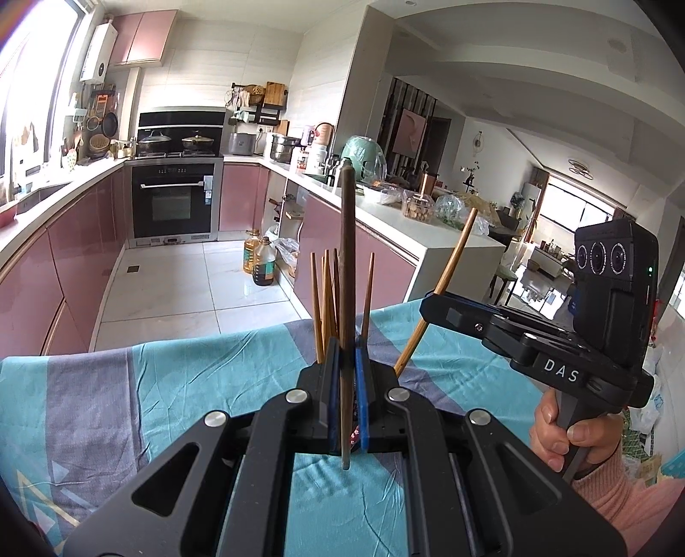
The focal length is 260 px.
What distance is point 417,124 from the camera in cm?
323.9

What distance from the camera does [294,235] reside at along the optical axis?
1.723 meters

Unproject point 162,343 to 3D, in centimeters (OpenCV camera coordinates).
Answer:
(-26.2, 9.5, 30.2)

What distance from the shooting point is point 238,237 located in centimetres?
231.1

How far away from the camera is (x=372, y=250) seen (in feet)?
3.064

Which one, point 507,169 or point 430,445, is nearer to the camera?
point 430,445

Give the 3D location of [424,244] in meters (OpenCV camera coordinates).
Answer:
(0.233, -0.097, 0.748)

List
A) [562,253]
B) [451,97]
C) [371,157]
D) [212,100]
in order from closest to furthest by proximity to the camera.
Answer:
1. [371,157]
2. [212,100]
3. [451,97]
4. [562,253]

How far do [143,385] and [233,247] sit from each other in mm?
2108

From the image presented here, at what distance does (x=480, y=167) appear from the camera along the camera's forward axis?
14.020ft

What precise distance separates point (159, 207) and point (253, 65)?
1674 mm

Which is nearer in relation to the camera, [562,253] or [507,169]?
[562,253]

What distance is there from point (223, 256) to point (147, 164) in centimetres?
104.9

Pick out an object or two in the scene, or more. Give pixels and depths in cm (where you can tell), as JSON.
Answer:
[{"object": "dark brown chopstick", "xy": [346, 257], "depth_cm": 10.5}, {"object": "table", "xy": [129, 399]}]

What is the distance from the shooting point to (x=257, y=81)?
6.643 ft

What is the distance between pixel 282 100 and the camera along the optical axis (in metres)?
2.237

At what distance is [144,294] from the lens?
1354 millimetres

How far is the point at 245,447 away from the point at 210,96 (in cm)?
286.2
